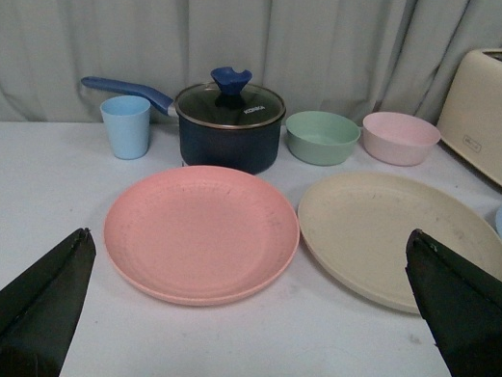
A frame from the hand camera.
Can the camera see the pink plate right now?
Yes

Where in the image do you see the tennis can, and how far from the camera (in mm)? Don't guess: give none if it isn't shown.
none

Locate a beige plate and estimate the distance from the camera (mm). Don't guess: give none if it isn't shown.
(391, 232), 470 millimetres

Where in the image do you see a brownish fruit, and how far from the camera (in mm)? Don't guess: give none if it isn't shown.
none

